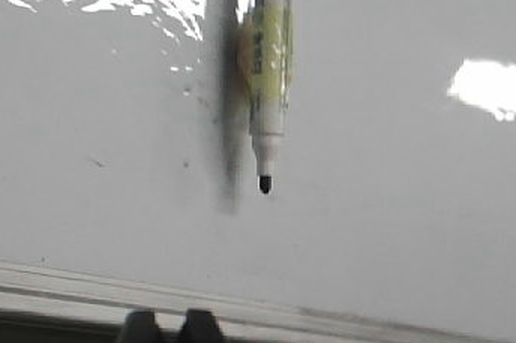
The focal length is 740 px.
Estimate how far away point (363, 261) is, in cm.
36.1
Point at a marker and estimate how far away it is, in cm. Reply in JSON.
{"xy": [269, 78], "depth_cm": 31.4}
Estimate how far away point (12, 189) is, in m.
0.278
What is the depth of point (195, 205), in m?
0.317
